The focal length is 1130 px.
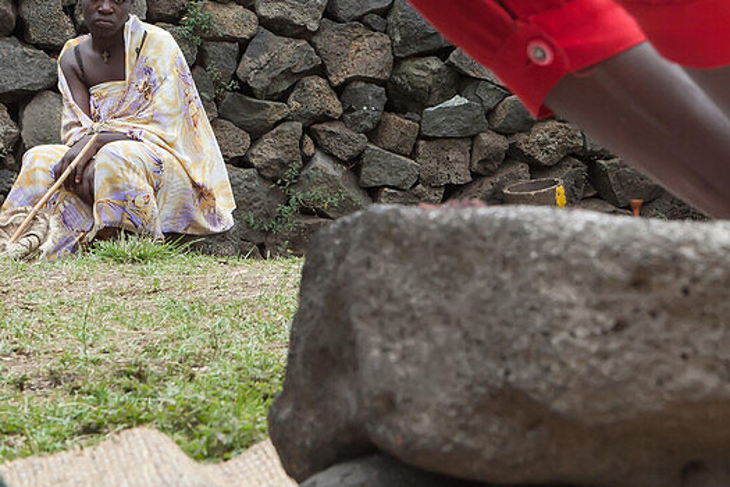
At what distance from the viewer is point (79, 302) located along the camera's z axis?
331 centimetres

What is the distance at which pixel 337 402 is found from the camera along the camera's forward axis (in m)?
1.31

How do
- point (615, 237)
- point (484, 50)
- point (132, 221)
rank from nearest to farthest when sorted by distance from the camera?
1. point (615, 237)
2. point (484, 50)
3. point (132, 221)

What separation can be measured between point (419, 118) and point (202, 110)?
2034 mm

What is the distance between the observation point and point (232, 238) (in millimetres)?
7516

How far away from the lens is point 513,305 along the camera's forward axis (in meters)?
1.03

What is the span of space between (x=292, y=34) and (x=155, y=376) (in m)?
6.01

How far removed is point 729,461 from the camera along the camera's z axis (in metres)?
1.08

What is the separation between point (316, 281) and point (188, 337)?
137 centimetres

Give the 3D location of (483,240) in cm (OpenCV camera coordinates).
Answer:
(11, 0, 107)

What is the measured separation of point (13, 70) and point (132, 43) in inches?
55.0

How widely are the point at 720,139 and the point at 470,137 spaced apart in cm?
698

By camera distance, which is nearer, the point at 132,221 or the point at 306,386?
the point at 306,386

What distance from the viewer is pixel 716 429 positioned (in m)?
1.02

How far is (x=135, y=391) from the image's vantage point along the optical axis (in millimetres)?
2117

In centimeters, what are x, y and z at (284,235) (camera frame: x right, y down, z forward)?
(-55, -6, 779)

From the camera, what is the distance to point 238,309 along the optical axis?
10.2 feet

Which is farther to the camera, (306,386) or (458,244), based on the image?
(306,386)

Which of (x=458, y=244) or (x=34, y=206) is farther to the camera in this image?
(x=34, y=206)

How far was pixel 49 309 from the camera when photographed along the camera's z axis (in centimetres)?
316

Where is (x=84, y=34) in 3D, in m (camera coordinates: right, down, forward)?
(-1.88, -1.41, 7.61)

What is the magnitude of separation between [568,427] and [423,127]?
23.4ft

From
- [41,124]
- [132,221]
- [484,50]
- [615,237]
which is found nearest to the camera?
[615,237]
